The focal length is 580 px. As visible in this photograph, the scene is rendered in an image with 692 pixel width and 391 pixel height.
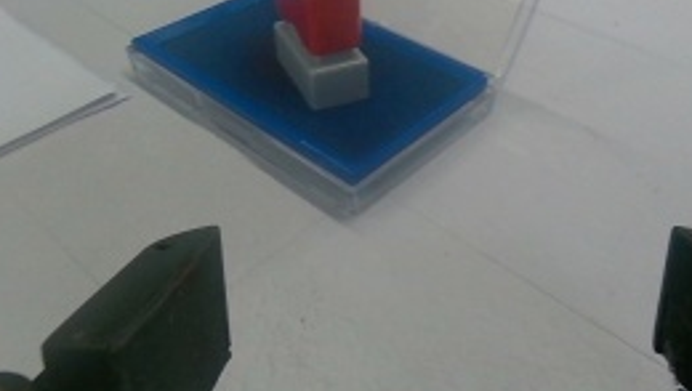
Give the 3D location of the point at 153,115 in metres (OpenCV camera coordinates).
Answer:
(-0.079, -0.033, 0.247)

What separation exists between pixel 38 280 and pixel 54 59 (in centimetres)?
12.9

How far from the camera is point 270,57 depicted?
252 millimetres

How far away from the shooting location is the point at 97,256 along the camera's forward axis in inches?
7.58

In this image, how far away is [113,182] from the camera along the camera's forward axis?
0.218m

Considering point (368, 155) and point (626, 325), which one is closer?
point (626, 325)

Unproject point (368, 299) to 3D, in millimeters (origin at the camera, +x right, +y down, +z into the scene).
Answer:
(7, 32, 177)

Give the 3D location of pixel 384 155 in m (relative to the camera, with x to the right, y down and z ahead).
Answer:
(0.014, -0.014, 0.202)

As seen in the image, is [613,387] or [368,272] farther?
[368,272]

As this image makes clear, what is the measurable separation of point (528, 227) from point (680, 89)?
0.122 m

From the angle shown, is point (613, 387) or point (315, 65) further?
point (315, 65)

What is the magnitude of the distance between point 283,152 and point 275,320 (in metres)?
0.068

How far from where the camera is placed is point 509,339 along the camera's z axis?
16.5cm

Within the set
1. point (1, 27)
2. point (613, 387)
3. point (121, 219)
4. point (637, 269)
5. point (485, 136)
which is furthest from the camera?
point (1, 27)

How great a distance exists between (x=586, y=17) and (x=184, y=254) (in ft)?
0.933

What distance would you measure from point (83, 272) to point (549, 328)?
0.478ft

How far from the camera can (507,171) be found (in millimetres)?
217

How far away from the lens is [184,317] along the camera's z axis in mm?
81

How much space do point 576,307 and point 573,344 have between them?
14mm

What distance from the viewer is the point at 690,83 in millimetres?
258

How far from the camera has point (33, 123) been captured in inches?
9.41

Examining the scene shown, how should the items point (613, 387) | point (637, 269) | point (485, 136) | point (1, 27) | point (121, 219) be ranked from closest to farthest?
1. point (613, 387)
2. point (637, 269)
3. point (121, 219)
4. point (485, 136)
5. point (1, 27)

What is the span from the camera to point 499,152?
0.737 feet
